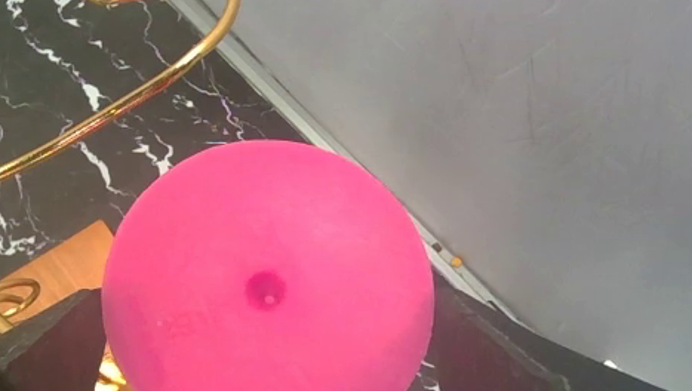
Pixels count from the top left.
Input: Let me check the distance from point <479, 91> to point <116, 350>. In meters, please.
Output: About 0.283 m, straight-line.
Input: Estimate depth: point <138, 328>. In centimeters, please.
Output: Point <138, 328> sits about 13.3 cm away.
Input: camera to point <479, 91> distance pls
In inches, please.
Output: The camera is 14.6 in from point <479, 91>.
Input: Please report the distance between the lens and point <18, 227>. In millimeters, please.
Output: Maybe 487 mm.
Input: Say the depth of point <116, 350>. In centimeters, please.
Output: The camera is 13.2 cm from point <116, 350>.
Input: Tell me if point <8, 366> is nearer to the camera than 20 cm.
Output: yep
